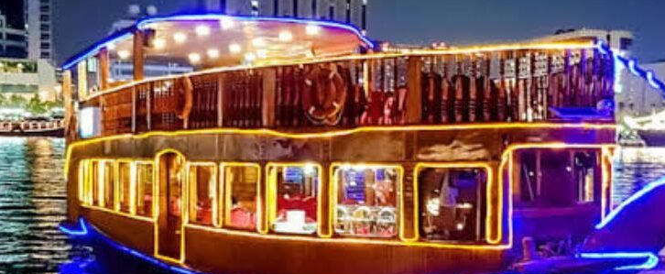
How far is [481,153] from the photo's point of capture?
10.4m

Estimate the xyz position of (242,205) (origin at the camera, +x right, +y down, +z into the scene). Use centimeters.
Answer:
(-127, 97, 1358)

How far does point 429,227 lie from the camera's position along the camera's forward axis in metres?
11.1

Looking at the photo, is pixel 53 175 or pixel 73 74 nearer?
pixel 73 74

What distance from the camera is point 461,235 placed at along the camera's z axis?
10939mm

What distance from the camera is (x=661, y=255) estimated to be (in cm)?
1664

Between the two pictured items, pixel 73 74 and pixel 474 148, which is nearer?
pixel 474 148

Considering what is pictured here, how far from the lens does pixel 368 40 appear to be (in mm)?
16135

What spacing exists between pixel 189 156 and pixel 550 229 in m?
5.37

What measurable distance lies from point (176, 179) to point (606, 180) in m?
6.69

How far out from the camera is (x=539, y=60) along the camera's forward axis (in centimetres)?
1055

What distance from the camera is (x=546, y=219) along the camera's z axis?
1130cm

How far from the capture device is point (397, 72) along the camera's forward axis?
36.8 ft

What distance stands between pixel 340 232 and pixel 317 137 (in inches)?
46.2

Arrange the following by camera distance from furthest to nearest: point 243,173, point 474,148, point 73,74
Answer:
point 73,74, point 243,173, point 474,148

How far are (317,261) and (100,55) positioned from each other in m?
8.30

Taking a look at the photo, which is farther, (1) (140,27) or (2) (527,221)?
(1) (140,27)

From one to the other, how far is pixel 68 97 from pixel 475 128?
12907 mm

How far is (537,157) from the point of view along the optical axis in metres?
11.3

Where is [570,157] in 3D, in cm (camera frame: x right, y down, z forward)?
(284, 24, 1157)

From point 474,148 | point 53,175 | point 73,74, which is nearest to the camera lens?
point 474,148

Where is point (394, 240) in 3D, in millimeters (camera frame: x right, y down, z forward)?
(712, 1192, 11145)

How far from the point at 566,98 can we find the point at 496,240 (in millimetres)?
1731
